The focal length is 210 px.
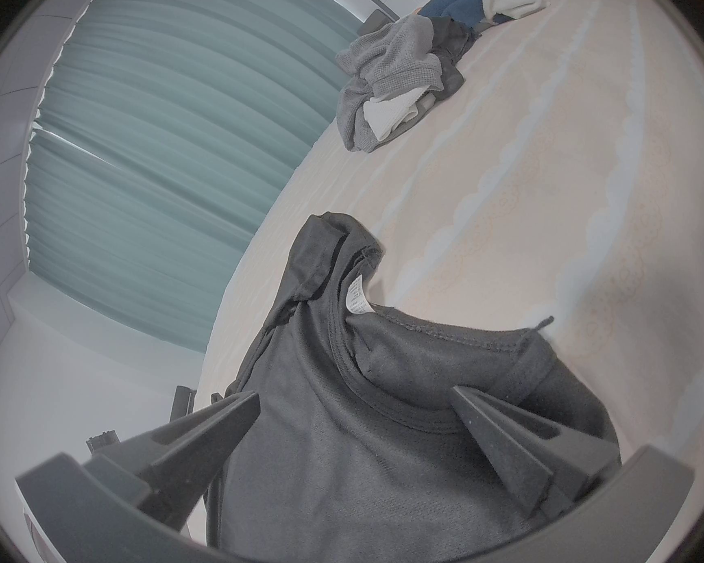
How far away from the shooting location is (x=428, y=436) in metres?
0.079

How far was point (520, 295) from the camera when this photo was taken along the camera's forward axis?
0.078 m

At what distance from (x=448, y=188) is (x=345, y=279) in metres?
0.105

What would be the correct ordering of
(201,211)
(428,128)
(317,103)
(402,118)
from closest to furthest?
(428,128) < (402,118) < (317,103) < (201,211)

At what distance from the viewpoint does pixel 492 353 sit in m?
0.078

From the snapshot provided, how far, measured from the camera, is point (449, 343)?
0.095 meters

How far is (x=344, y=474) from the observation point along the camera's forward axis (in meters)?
0.100

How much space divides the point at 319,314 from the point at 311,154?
86.5 centimetres

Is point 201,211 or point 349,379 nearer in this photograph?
point 349,379

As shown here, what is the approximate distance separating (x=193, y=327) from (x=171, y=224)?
1113 mm

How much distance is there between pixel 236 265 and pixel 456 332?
1816 millimetres

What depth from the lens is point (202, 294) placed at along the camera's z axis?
5.460 feet

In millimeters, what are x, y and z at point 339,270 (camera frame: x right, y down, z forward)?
(-11, -10, 184)

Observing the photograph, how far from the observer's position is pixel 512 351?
2.81 inches

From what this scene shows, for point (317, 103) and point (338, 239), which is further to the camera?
point (317, 103)

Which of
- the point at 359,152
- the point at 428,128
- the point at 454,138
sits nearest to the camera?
the point at 454,138

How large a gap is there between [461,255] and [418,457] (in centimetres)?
10.7

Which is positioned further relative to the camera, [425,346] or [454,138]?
[454,138]

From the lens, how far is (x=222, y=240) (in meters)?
1.447

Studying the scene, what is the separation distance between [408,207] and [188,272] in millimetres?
1966

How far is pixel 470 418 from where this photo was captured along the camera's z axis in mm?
61

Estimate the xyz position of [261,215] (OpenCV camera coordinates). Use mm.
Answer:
(-659, -483, 1428)

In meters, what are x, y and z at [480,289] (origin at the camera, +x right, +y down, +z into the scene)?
(0.063, 0.004, 0.095)
